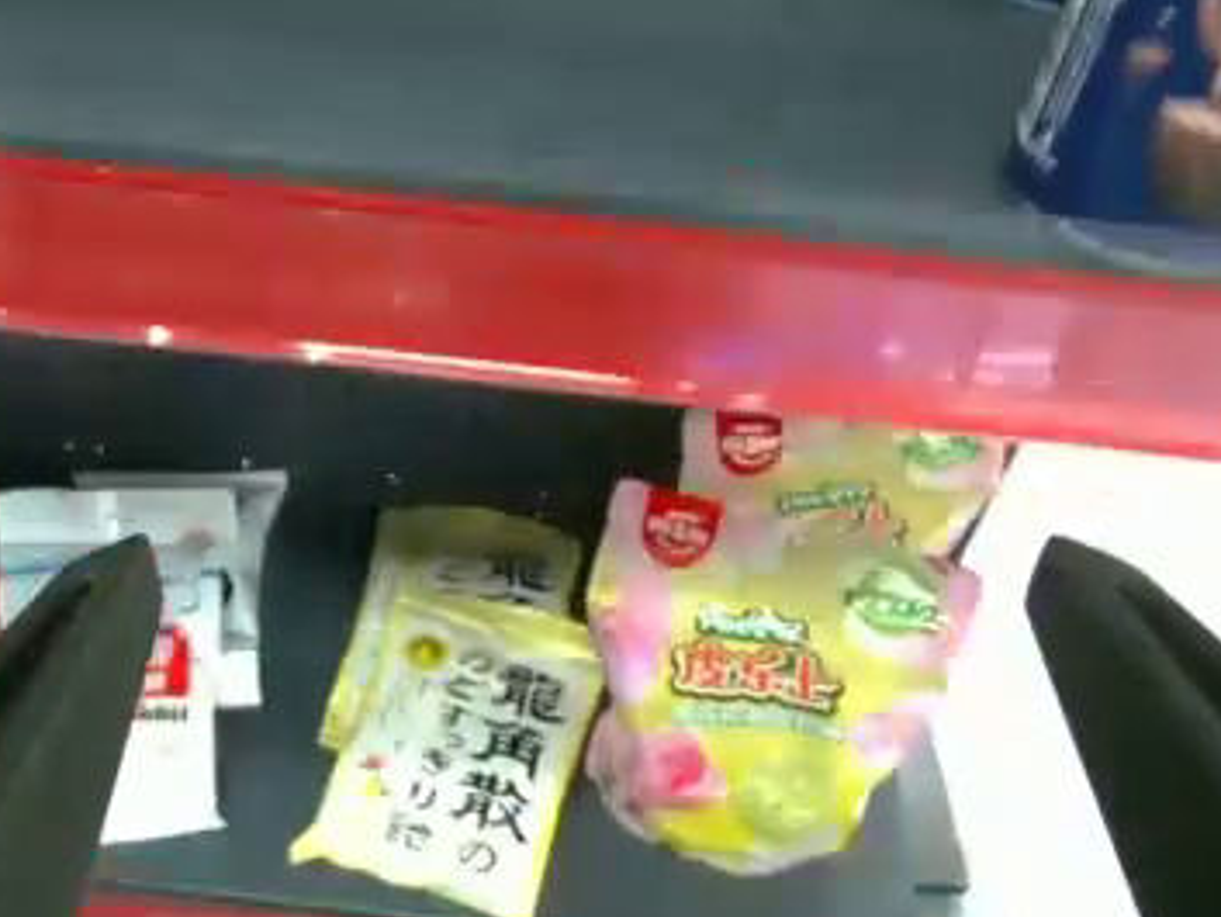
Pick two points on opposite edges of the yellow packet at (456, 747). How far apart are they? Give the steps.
Real span ≈ 11.6 cm
Endpoints: (365, 720), (568, 780)
Span in the image = √((568 − 365)² + (780 − 720)²) = 212 px
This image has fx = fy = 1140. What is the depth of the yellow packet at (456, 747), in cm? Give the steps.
Depth = focal length × real span / span in the image = 1140 × 11.6 / 212 = 62.4 cm
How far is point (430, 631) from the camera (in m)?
0.67
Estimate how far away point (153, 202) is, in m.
0.25
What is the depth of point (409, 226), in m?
0.25
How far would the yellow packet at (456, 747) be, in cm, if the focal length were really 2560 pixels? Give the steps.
Depth = focal length × real span / span in the image = 2560 × 11.6 / 212 = 140.1 cm
